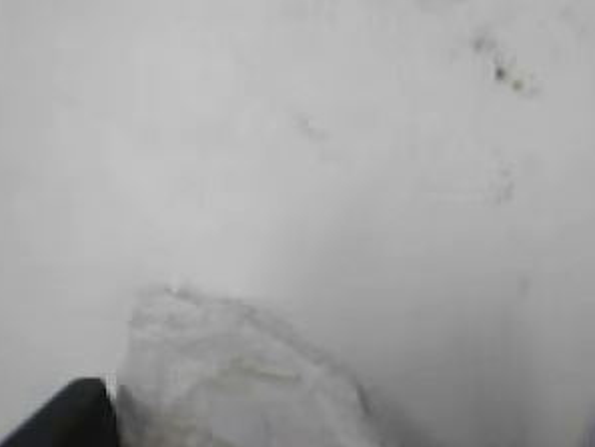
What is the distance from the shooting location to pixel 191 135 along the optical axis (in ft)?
0.426

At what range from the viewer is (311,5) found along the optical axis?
13.0 centimetres

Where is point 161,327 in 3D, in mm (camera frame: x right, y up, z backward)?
(-17, -13, -126)

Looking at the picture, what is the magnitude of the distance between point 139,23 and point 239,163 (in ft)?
0.073

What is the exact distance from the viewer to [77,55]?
0.131 metres

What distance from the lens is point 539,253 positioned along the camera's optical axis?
128mm

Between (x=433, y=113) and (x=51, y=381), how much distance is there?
0.198 feet

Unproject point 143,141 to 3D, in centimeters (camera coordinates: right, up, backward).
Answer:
(-2.0, 1.1, -13.0)

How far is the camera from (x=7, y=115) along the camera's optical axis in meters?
0.130

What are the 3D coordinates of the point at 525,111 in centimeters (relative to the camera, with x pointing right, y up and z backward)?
(3.0, 1.5, -12.9)

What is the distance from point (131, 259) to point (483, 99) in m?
0.051

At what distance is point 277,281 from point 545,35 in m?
0.048

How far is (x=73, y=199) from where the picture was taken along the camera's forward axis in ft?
0.426

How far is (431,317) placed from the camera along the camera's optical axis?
0.420ft

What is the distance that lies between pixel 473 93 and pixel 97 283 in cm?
5.5

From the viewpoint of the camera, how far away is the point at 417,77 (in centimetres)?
12.9

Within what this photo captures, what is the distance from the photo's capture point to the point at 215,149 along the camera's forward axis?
130mm

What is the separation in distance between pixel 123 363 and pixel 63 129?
31mm
